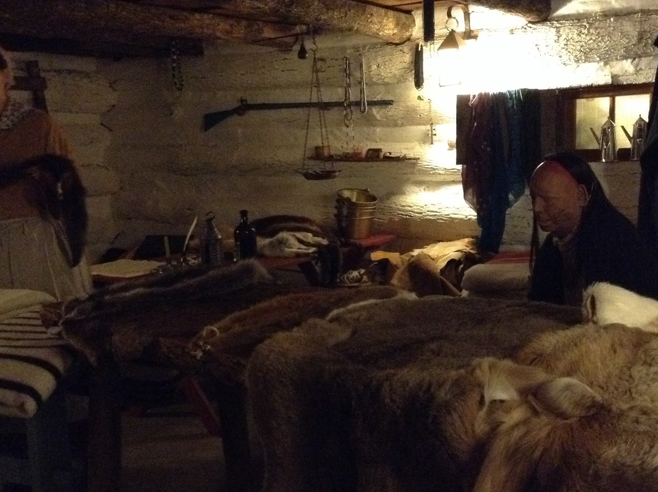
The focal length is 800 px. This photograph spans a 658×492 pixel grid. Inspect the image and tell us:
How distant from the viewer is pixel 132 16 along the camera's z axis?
17.4 feet

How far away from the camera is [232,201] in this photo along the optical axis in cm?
710

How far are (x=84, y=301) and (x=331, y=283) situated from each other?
294cm

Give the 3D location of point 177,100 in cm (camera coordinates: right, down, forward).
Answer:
(-136, -131, 721)

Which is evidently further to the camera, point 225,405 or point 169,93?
point 169,93

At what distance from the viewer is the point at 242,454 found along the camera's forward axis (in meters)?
3.19

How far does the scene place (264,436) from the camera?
1917mm

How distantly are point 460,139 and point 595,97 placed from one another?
3.14 feet

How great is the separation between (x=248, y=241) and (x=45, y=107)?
299 cm

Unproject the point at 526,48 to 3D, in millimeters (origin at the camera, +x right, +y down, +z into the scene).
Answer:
(1366, -1366, 5512)

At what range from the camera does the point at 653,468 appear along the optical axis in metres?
1.31

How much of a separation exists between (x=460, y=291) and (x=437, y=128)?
4.96 ft

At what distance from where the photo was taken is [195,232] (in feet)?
23.1

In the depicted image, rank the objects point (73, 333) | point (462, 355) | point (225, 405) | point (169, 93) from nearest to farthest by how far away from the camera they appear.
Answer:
point (462, 355), point (73, 333), point (225, 405), point (169, 93)

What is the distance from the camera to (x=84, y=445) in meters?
3.78

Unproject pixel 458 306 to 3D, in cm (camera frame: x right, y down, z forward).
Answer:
(38, 18, 235)

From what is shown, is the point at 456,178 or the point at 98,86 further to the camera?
the point at 98,86

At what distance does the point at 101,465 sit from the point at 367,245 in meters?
3.51

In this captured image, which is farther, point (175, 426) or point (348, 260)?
point (348, 260)

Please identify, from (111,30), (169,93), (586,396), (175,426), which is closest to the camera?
(586,396)

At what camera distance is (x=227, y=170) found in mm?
7086

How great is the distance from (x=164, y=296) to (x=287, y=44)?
14.1ft

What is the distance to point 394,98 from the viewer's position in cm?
615
